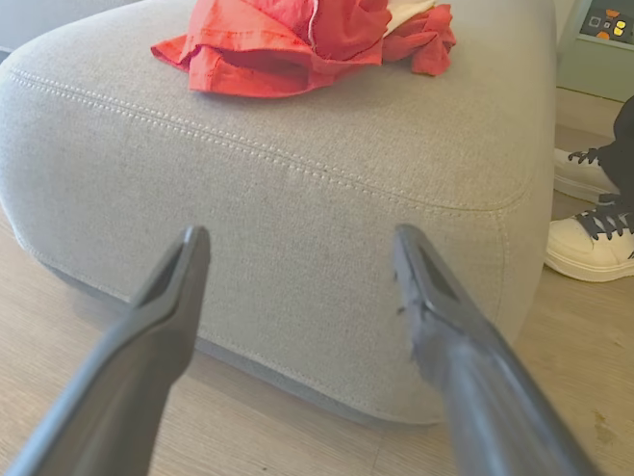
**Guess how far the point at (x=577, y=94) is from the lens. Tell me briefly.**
Depth: 143.4 cm.

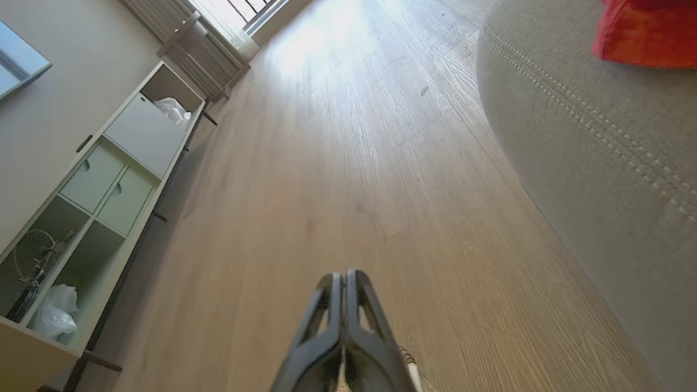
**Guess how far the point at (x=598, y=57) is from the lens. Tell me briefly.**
Depth: 24.8 cm.

